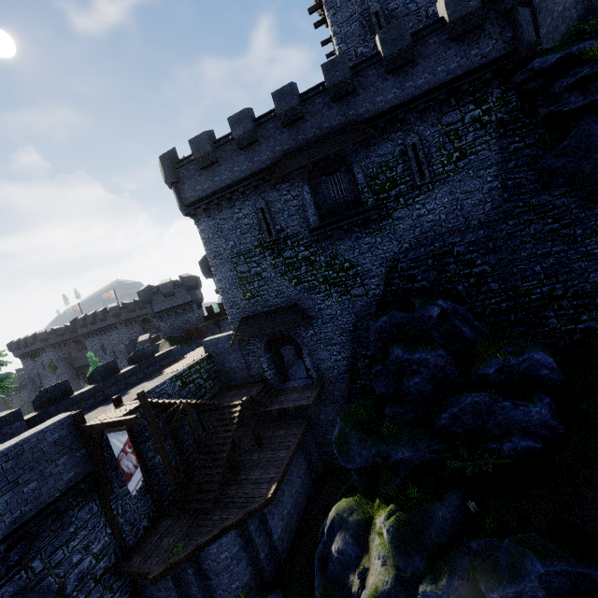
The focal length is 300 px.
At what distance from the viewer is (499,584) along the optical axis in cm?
971

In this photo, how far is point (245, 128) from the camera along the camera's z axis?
17.5m

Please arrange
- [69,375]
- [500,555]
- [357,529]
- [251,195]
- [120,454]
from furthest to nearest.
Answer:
1. [69,375]
2. [251,195]
3. [357,529]
4. [120,454]
5. [500,555]

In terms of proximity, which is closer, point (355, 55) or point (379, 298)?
point (379, 298)

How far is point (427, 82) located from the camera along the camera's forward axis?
14.8m

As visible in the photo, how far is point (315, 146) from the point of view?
16781 millimetres

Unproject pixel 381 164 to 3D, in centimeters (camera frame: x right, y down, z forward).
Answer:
(457, -741, 1652)

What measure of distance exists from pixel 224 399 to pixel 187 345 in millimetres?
18025

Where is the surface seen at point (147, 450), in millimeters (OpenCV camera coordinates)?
(-7990, 7990, 15734)

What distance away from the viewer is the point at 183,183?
20062mm

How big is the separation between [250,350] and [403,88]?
17946 millimetres

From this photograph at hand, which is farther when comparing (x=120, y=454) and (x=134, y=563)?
(x=134, y=563)

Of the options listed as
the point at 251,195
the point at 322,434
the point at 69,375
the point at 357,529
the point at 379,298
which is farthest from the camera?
the point at 69,375

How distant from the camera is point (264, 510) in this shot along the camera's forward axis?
579 inches

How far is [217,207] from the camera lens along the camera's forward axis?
65.5 ft

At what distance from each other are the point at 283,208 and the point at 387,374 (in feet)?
37.6

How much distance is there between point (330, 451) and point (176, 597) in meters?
11.1

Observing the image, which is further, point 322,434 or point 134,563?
point 322,434

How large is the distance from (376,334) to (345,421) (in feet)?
16.5

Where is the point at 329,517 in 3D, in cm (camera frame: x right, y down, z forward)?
(137, 986, 1352)

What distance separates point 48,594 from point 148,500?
459 centimetres

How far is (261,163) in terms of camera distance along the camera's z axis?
18188 mm

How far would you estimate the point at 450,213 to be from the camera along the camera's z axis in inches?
627
